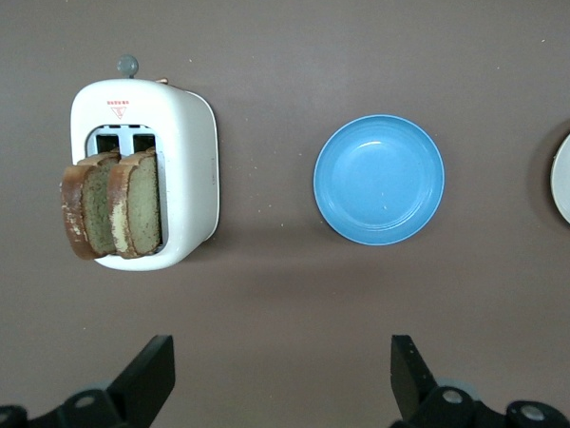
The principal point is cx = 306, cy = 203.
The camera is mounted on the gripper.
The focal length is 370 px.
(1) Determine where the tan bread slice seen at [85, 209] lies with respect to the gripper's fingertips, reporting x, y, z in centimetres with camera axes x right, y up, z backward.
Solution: (-20.7, 5.6, -19.5)
